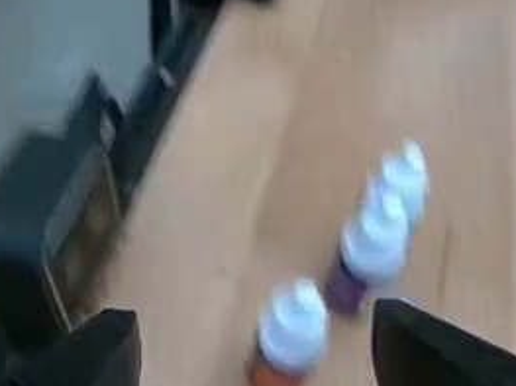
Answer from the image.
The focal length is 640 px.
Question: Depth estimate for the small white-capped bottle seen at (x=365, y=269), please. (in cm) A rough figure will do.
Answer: Along the camera's viewing axis, the small white-capped bottle seen at (x=365, y=269) is 19 centimeters out.

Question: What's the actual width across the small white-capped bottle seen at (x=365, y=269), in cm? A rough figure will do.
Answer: For the small white-capped bottle seen at (x=365, y=269), the width is 2 centimeters.

